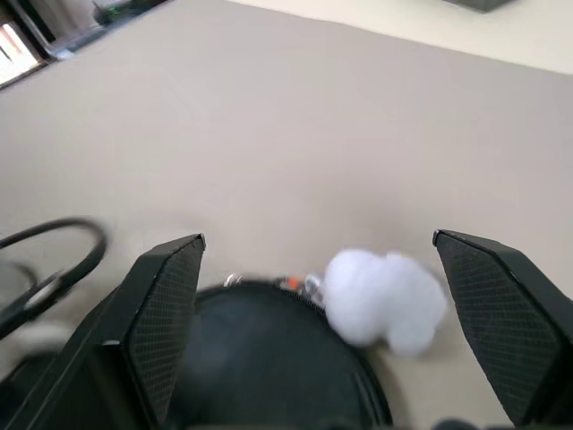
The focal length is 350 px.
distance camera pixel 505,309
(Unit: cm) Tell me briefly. In this image, the depth of pixel 505,309 is roughly 7.2 cm.
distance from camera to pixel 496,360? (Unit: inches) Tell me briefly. Pixel 496,360 is at a depth of 2.9 in.
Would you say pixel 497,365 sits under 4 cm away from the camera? Nope
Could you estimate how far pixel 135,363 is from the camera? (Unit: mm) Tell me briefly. Pixel 135,363 lies at roughly 60 mm from the camera.
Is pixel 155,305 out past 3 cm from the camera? Yep
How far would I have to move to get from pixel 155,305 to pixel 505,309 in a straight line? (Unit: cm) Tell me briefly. In the real scene, pixel 155,305 and pixel 505,309 are separated by 7.0 cm, point to point.
